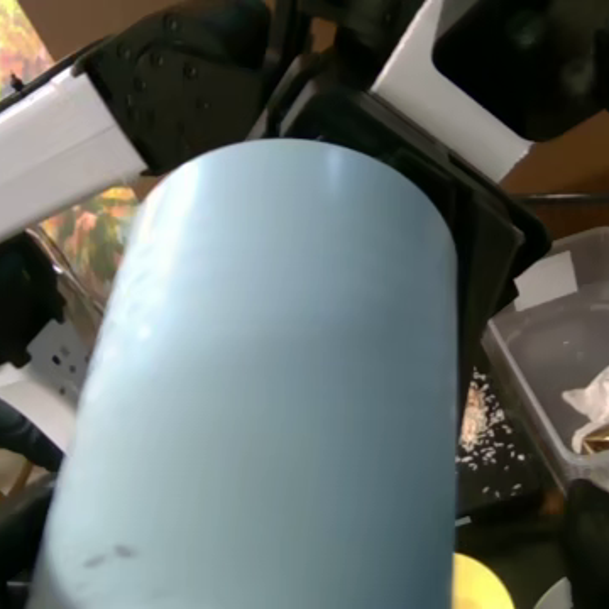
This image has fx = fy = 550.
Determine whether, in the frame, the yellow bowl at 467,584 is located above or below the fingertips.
Below
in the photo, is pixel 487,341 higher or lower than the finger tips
Higher
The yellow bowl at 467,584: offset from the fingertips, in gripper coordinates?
Right by 0.125 m, down by 0.328 m and forward by 0.244 m
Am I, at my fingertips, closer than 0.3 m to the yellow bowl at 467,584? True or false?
False
